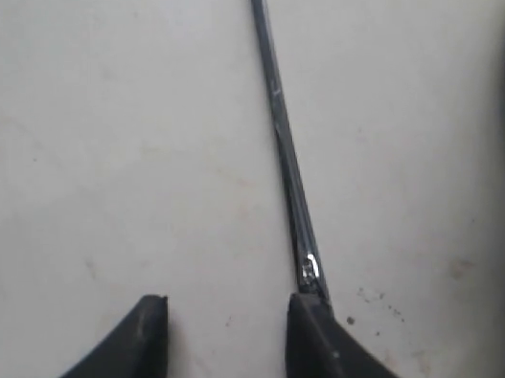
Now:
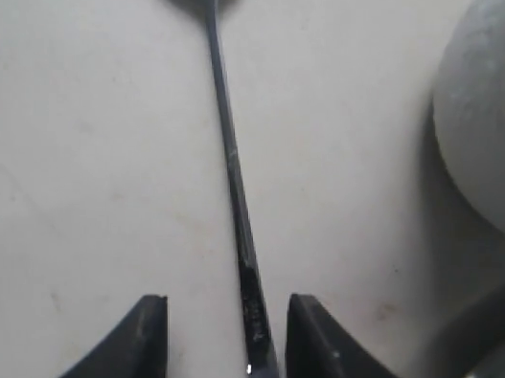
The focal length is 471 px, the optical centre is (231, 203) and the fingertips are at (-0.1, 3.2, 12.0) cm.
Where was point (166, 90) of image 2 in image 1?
[197, 24]
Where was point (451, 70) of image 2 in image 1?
out of view
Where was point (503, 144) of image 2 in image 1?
out of view
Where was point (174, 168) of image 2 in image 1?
[211, 115]
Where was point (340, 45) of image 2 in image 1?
out of view
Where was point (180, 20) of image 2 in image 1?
out of view
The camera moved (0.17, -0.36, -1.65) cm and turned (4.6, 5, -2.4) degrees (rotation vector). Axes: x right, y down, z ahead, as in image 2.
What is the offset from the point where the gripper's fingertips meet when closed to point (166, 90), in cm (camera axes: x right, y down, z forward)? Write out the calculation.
Match in image 1: (197, 24)
Lens distortion: small
Without the rotation = (197, 24) rotated by (-4.6, -5, 2.4) degrees = (163, 63)
Disparity in y = 63 − 90 = -27 px
Pixels from centre = 63 − 203 = -140 px
Depth = (focal length × move down − pixels from centre × move ahead) ÷ disparity = (471 × (-0.36) − (-140) × (-1.65)) ÷ (-27) = (-169.56 − 231) ÷ (-27) = -400.56 ÷ (-27) = 14.8 cm
Right of the camera = (x − centre x) × depth ÷ focal length = (166 − 231) × 14.8 ÷ 471 = -2.0 cm
Down from the camera = (y − centre y) × depth ÷ focal length = (90 − 203) × 14.8 ÷ 471 = -3.6 cm
Offset = (right, down, depth) − fingertips = (-2.0, -3.6, 14.8) − (-0.1, 3.2, 12.0) = (-1.9, -6.8, 2.8) cm
Between the fingers? no
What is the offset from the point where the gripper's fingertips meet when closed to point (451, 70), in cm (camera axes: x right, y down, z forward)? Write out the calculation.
Match in image 1: out of view, so can't triangulate
Depth by eye ≈ 12.4 cm
Right of the camera = (x − centre x) × depth ÷ focal length = (451 − 231) × 12.4 ÷ 471 = 5.8 cm
Down from the camera = (y − centre y) × depth ÷ focal length = (70 − 203) × 12.4 ÷ 471 = -3.5 cm
Offset = (right, down, depth) − fingertips = (5.8, -3.5, 12.4) − (-0.1, 3.2, 12.0) = (5.9, -6.7, 0.4) cm
Between the fingers? no
